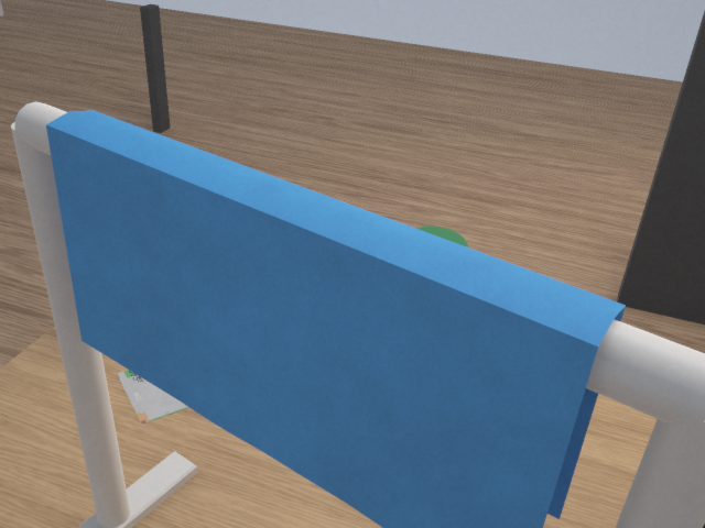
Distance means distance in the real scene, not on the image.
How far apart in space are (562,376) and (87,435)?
0.393 meters

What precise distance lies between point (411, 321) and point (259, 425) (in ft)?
0.424

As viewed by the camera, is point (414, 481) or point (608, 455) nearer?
point (414, 481)

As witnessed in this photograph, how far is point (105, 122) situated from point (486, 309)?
231 millimetres

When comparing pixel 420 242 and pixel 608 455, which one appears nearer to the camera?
pixel 420 242

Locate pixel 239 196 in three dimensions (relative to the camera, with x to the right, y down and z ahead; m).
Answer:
(-0.049, -0.030, 0.301)

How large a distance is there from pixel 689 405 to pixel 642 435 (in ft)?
1.770

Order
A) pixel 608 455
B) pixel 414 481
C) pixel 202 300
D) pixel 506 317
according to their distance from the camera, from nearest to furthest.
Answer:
pixel 506 317 < pixel 414 481 < pixel 202 300 < pixel 608 455

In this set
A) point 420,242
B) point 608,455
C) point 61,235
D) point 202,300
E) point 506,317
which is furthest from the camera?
point 608,455

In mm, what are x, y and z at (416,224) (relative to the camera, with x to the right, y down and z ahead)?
(248, -150, 2649)

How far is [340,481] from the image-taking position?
333 mm

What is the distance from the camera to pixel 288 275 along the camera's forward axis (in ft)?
0.976

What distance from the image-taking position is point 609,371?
0.227m

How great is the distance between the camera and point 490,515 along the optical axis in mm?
282

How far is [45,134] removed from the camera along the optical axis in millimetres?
372

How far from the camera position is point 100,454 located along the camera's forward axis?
522mm

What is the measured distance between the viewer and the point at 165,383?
39.4 centimetres

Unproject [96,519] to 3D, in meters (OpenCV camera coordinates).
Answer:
(-0.212, 0.212, 0.571)

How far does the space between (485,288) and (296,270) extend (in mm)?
85

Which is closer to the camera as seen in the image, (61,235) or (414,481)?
(414,481)

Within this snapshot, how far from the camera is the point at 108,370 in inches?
29.39

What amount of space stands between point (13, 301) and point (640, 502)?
7.124ft

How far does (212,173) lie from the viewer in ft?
1.035
